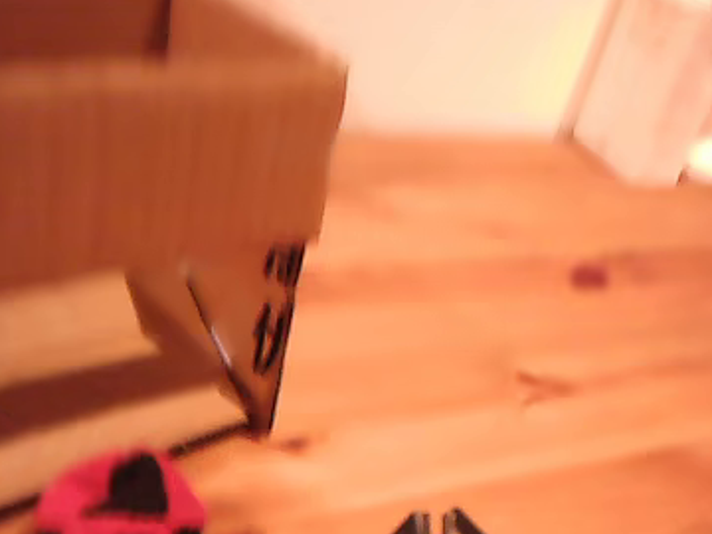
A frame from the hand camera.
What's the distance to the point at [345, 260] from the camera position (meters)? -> Close to 0.546 m.
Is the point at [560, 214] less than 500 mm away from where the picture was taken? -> nope
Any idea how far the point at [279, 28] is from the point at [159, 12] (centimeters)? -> My estimate is 7.3 cm.
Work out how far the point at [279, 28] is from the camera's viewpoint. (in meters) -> Close to 0.335 m.
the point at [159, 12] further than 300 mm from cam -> yep
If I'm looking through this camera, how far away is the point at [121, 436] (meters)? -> The point at [121, 436] sits about 0.374 m away.
